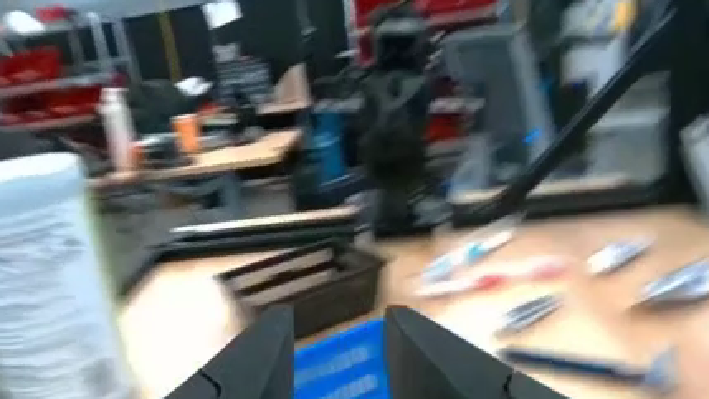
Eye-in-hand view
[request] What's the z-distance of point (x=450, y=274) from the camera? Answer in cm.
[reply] About 62.2 cm.
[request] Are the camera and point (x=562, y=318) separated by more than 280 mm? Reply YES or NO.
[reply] YES.
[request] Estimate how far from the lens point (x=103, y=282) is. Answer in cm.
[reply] About 41.1 cm.
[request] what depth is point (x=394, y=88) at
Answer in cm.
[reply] About 57.6 cm.
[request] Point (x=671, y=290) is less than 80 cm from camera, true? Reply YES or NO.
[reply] YES.
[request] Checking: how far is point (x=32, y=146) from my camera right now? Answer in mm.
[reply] About 2370 mm.
